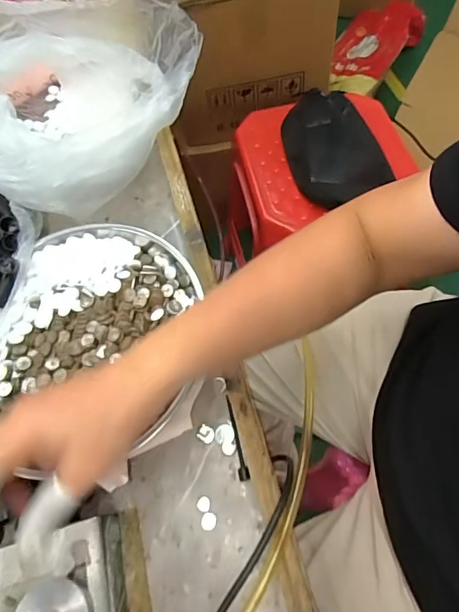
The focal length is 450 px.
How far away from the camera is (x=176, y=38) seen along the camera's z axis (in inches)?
18.46

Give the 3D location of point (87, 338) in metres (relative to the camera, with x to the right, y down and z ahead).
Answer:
(-0.126, 0.026, 0.418)

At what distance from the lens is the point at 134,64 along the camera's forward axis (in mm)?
487

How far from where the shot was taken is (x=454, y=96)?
1.052m

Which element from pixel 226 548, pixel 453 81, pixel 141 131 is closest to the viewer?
pixel 226 548

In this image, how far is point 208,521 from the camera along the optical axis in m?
0.393

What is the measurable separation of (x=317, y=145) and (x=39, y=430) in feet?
1.921

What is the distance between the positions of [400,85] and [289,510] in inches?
53.62

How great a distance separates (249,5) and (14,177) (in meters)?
0.506

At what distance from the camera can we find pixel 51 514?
282 mm

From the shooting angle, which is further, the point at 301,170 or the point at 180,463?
the point at 301,170

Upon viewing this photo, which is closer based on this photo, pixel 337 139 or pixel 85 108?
pixel 85 108

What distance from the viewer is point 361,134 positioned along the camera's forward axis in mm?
688

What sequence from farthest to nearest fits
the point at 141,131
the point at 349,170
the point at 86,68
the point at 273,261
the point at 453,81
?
the point at 453,81 → the point at 349,170 → the point at 86,68 → the point at 141,131 → the point at 273,261

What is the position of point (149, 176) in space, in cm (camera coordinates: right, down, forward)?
(-9.9, -16.4, 54.5)

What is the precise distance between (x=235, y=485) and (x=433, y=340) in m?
0.204

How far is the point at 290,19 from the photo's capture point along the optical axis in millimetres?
727

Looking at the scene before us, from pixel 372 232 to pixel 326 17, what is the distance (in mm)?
632

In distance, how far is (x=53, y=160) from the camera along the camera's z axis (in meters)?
0.428

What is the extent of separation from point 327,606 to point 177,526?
0.594 ft

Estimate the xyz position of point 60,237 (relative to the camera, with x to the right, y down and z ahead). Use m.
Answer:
(-0.175, -0.074, 0.471)

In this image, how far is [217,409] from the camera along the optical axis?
0.426 m

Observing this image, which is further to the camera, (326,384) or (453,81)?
(453,81)
